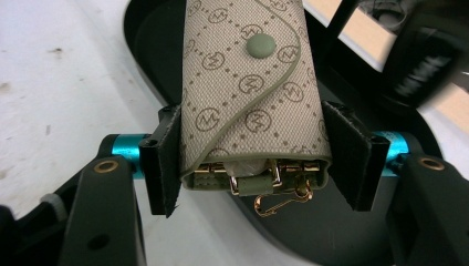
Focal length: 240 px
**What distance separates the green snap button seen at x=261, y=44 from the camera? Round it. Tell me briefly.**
9cm from the camera.

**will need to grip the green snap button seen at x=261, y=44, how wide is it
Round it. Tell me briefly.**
1cm

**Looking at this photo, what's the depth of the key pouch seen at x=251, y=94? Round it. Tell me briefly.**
That's 9cm.

